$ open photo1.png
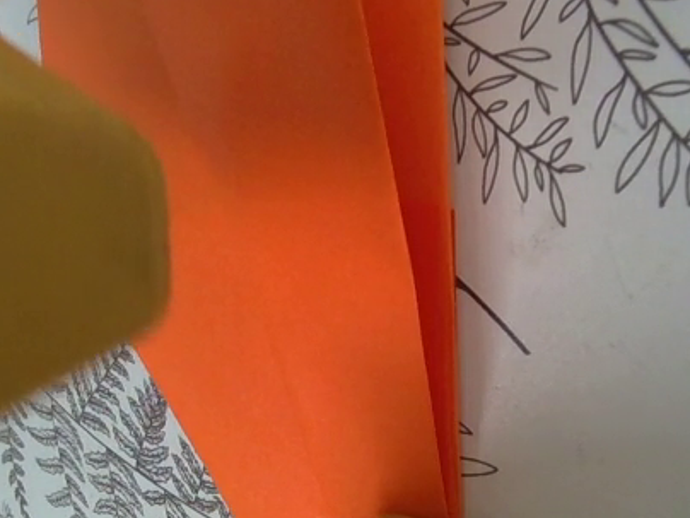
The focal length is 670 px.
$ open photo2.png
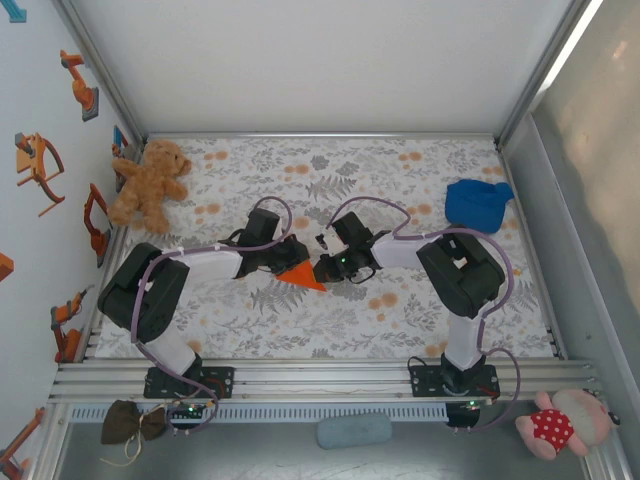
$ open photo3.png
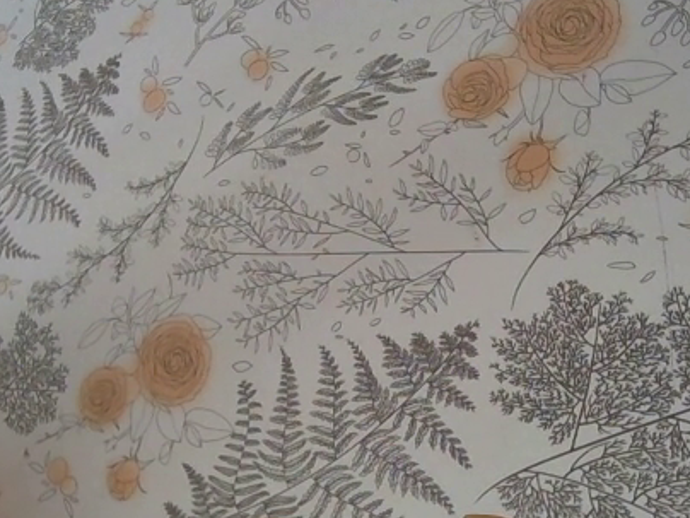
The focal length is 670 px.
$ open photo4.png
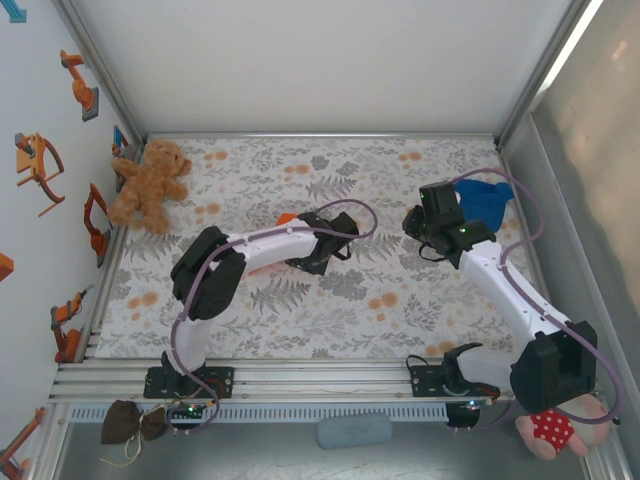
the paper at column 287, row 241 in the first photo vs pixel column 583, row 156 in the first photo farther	The paper at column 287, row 241 in the first photo.
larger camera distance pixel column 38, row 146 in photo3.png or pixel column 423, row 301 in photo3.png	Pixel column 38, row 146 in photo3.png.
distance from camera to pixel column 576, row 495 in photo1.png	0.073 meters.
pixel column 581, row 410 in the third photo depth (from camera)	0.231 meters.
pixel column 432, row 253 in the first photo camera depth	0.082 meters.
